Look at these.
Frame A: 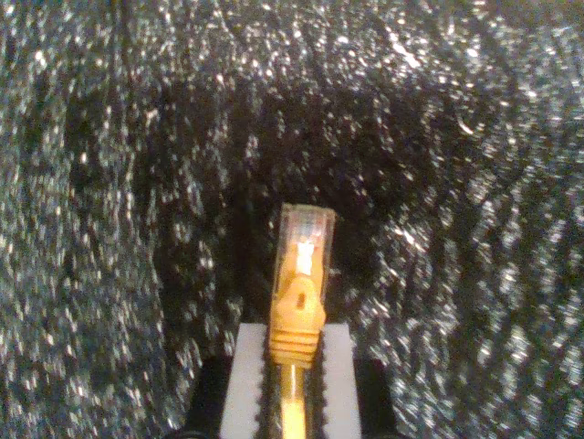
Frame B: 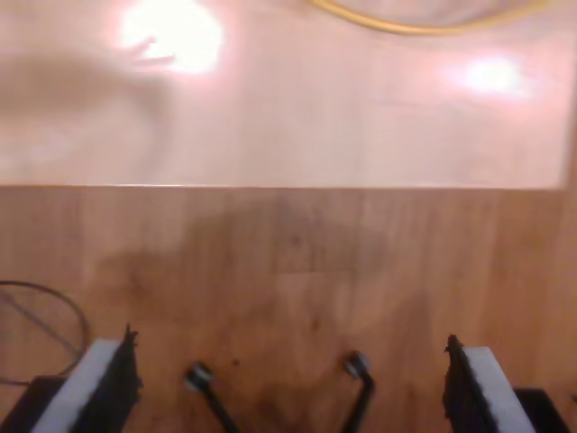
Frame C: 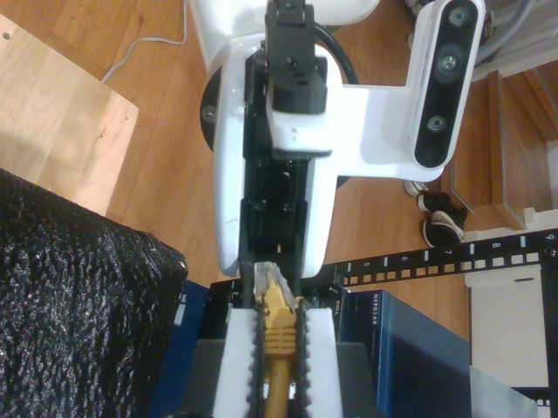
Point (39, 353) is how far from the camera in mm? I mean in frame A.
about 152 millimetres
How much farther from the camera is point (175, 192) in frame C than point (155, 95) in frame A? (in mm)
1537 millimetres
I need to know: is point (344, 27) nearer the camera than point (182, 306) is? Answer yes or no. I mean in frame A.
yes
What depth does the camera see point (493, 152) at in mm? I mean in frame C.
about 2995 millimetres
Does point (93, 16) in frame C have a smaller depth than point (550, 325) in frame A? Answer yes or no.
no
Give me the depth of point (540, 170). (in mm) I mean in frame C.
about 3479 millimetres
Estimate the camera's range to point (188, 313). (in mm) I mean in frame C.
about 644 millimetres
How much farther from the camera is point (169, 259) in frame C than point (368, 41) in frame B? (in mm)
320 millimetres
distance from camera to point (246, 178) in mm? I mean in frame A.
about 141 millimetres
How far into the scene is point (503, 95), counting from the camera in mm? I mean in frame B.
about 312 millimetres
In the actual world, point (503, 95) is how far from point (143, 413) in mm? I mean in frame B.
about 267 millimetres
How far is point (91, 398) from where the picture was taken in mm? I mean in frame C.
about 507 millimetres
